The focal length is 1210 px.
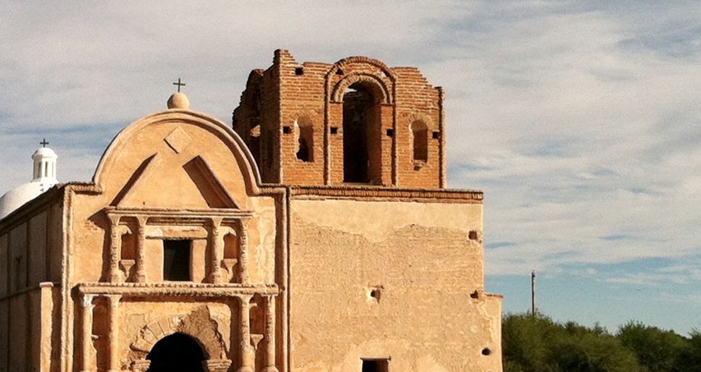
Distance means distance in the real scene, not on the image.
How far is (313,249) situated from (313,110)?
13.7ft

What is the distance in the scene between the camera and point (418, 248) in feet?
106

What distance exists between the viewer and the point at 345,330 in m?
31.3

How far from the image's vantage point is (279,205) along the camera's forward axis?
102ft

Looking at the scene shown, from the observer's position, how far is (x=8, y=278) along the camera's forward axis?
34.8 meters

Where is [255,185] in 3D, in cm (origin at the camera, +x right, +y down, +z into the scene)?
(-243, -2, 3100)

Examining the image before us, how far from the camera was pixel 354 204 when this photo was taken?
31903 mm

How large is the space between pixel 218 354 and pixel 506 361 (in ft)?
106

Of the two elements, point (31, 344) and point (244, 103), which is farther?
point (244, 103)

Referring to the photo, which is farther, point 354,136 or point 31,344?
point 354,136

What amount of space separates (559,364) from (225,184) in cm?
3418

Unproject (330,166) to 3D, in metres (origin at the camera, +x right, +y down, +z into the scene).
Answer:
(-0.54, -0.54, 33.23)

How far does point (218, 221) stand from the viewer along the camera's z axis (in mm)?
30206

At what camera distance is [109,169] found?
29658mm

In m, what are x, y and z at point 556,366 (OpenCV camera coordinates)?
(10.35, 9.08, 60.49)

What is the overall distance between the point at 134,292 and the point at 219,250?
245 centimetres

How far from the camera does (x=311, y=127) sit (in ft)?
109

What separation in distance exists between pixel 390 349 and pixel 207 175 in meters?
6.61

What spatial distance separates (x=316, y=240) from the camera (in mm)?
31467

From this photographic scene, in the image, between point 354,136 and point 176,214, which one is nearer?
point 176,214

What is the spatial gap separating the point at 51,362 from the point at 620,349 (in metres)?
38.8
